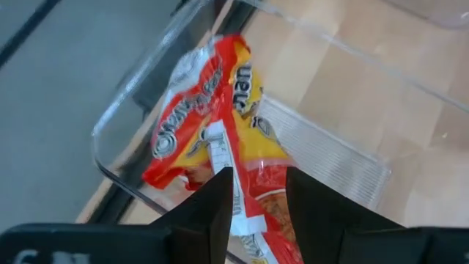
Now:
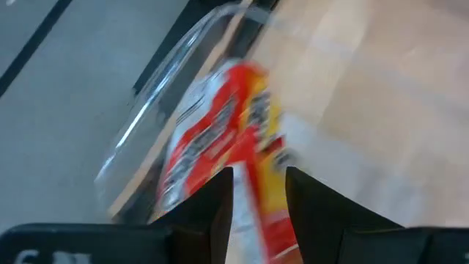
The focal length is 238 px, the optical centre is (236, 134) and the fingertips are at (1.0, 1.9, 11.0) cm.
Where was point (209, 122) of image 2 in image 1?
[198, 88]
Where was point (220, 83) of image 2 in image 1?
[210, 54]
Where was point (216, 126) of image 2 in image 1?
[203, 93]
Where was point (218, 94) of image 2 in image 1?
[207, 65]
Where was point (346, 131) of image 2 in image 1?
[322, 114]
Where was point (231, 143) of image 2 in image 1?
[216, 106]
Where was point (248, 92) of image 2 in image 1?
[235, 61]
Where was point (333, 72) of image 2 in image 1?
[312, 59]
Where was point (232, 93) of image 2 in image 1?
[219, 64]
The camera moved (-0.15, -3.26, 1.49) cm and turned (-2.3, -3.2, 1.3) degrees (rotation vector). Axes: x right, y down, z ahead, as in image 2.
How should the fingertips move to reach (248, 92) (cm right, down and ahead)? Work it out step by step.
Same point in image 1: (235, 61)
Lens distortion: small
Without the rotation = (235, 61) rotated by (2.3, 3.2, -1.3) degrees = (247, 50)
Disparity in y = 50 − 92 = -42 px
Pixels from centre = 50 − 134 = -84 px
Depth = (focal length × move down − pixels from centre × move ahead) ÷ disparity = (238 × (-3.26) − (-84) × 1.49) ÷ (-42) = (-775.88 − (-125.16)) ÷ (-42) = -650.72 ÷ (-42) = 15.5 cm
Right of the camera = (x − centre x) × depth ÷ focal length = (248 − 236) × 15.5 ÷ 238 = 0.8 cm
Down from the camera = (y − centre y) × depth ÷ focal length = (92 − 134) × 15.5 ÷ 238 = -2.7 cm
From the fingertips = (right, down, depth) − fingertips = (0.8, -2.7, 15.5) − (1.0, 1.9, 11.0) = (-0.2, -4.6, 4.5) cm
Would the fingertips close on that exact spot? no
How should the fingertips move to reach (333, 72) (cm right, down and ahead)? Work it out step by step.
Same point in image 1: (312, 59)
Lens distortion: small
Without the rotation = (312, 59) rotated by (2.3, 3.2, -1.3) degrees = (326, 45)
Disparity in y = 45 − 72 = -27 px
Pixels from centre = 45 − 134 = -89 px
Depth = (focal length × move down − pixels from centre × move ahead) ÷ disparity = (238 × (-3.26) − (-89) × 1.49) ÷ (-27) = (-775.88 − (-132.61)) ÷ (-27) = -643.27 ÷ (-27) = 23.8 cm
Right of the camera = (x − centre x) × depth ÷ focal length = (333 − 236) × 23.8 ÷ 238 = 9.7 cm
Down from the camera = (y − centre y) × depth ÷ focal length = (72 − 134) × 23.8 ÷ 238 = -6.2 cm
From the fingertips = (right, down, depth) − fingertips = (9.7, -6.2, 23.8) − (1.0, 1.9, 11.0) = (8.7, -8.1, 12.8) cm
Would the fingertips close on that exact spot? no
